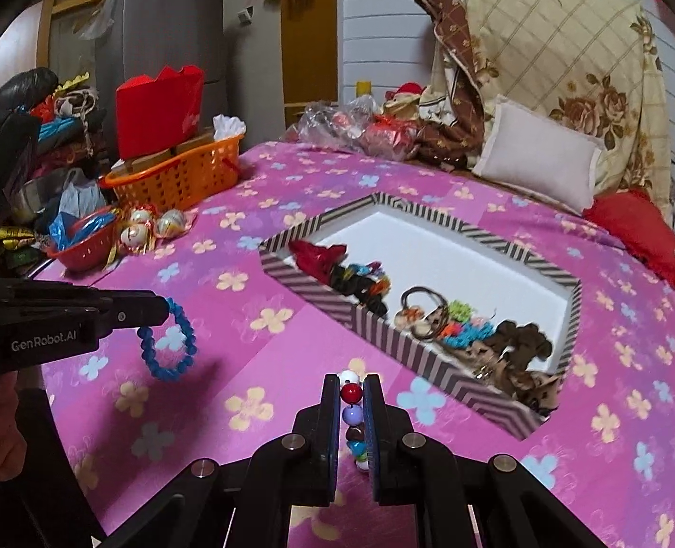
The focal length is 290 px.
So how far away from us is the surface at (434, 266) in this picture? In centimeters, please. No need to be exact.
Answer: Maybe 34 cm.
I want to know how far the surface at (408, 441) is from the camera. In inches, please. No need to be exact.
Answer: About 3 in.
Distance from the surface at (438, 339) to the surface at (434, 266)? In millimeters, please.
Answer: About 127 mm.
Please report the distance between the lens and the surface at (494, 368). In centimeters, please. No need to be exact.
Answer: Maybe 20 cm.
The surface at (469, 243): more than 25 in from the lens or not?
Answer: No
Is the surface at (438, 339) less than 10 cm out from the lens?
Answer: No
